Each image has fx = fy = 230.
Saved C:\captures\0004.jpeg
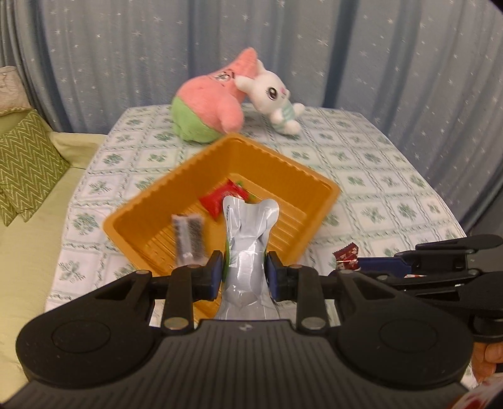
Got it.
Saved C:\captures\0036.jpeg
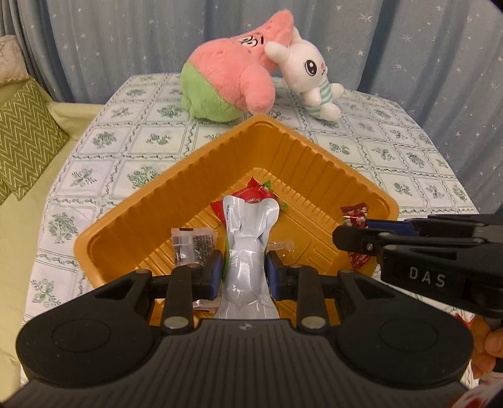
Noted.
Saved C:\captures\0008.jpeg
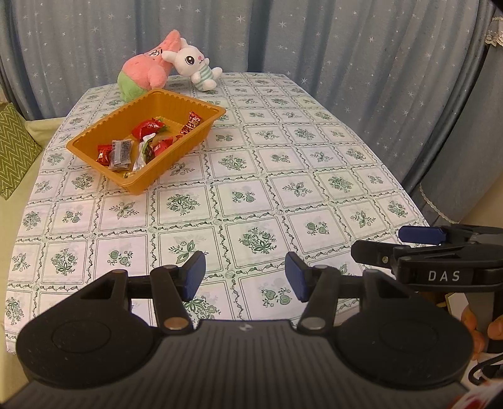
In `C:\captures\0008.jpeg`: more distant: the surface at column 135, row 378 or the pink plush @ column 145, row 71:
The pink plush @ column 145, row 71.
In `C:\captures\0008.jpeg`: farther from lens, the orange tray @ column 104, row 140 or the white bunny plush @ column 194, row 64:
The white bunny plush.
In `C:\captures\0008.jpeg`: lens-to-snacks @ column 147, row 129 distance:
0.460 m.
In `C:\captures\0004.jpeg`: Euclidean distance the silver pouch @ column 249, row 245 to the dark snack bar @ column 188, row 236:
0.180 m.
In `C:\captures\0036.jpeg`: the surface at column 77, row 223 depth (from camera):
0.241 m.
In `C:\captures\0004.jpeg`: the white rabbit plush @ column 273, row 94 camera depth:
0.471 m.
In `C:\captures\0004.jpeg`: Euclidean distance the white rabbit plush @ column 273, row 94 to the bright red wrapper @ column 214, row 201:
0.283 m.
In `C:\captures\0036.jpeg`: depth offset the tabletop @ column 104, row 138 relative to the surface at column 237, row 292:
0.216 m.
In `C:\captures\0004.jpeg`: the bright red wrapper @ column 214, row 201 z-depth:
0.344 m.
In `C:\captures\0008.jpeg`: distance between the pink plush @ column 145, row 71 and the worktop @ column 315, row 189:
0.523 m.
